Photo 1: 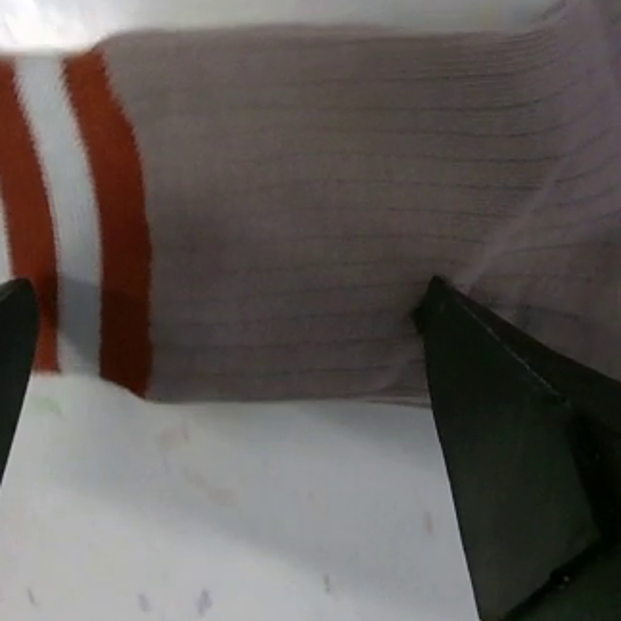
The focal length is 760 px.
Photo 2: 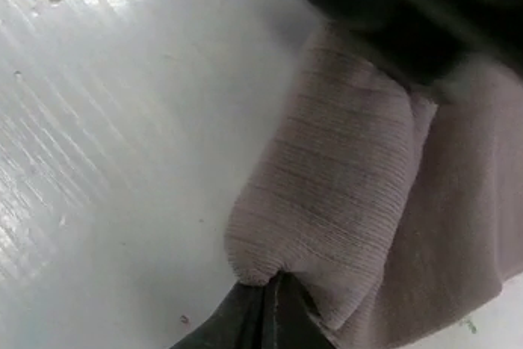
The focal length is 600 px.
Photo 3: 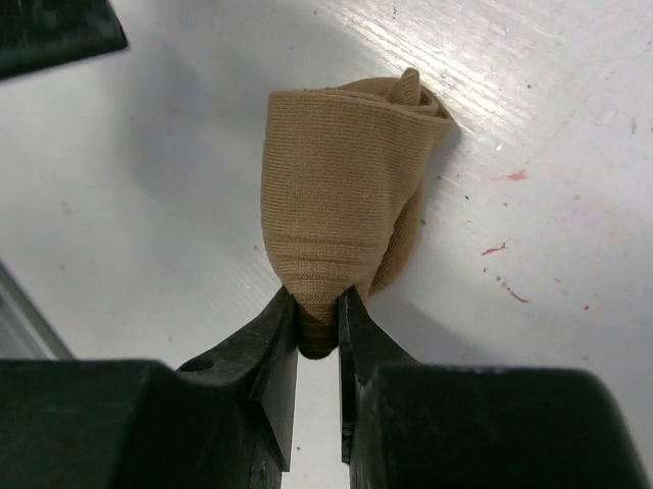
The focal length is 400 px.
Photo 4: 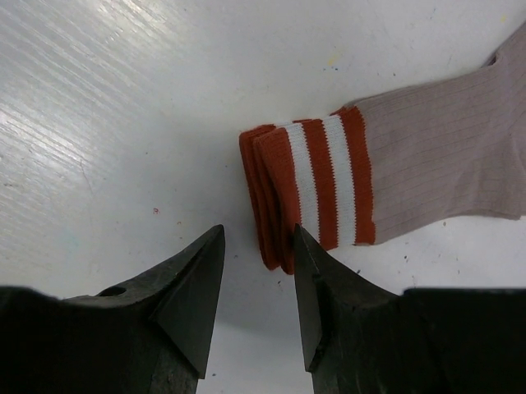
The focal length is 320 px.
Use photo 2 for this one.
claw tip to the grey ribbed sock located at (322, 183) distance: 3.0 cm.
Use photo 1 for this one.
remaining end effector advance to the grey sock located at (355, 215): 0.8 cm.
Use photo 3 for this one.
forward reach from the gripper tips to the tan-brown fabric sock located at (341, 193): 0.8 cm.
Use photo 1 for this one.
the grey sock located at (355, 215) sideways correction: 2.4 cm right.
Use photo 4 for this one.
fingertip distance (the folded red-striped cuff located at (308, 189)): 3.3 cm.
